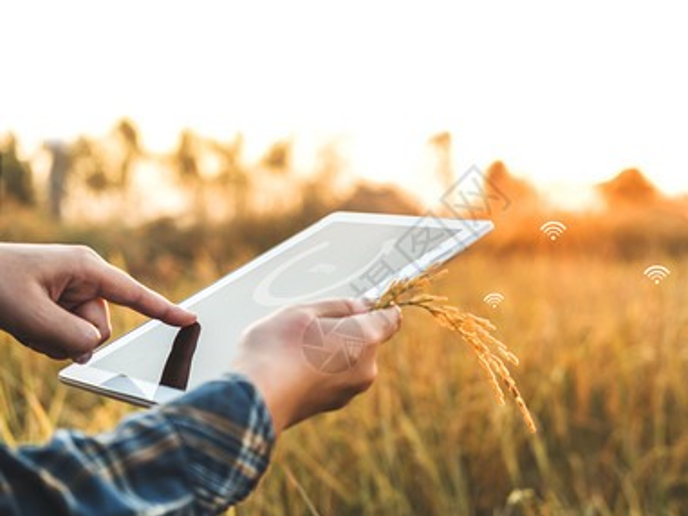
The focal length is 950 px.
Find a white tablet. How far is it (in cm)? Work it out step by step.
Pixel: (269, 289)
Edges: (67, 383), (486, 221)
Apparent size = √((486 - 67)² + (383 - 221)²) = 449 px
True size ≈ 28.6 cm
Distance from the camera = focal length · true size / apparent size = 950 · 28.6 / 449 = 60.5 cm
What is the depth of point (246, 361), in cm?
45.4
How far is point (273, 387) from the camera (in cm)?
45.2
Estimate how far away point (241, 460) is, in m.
0.43
